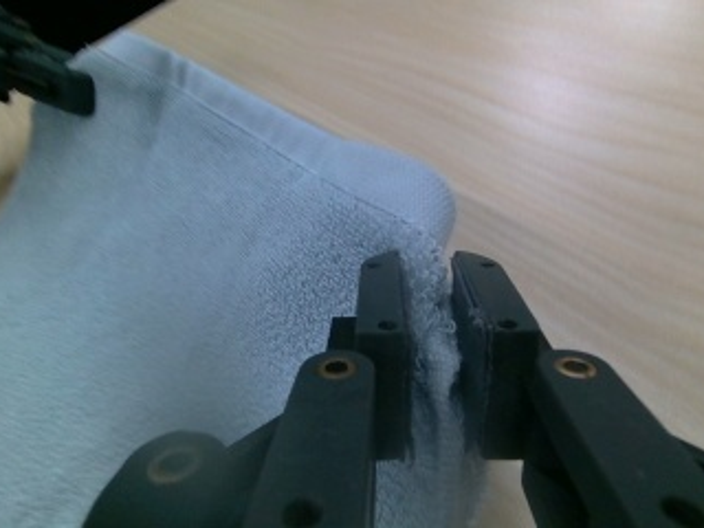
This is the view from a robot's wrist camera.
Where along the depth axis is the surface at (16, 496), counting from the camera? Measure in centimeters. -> 18.9 centimeters.
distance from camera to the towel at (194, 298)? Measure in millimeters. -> 213 millimeters.
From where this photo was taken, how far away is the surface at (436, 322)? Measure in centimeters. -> 9.7 centimeters.
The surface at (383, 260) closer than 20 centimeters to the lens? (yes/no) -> Yes.
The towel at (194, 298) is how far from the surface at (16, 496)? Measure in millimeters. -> 96 millimeters.
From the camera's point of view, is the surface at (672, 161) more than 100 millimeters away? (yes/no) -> Yes.
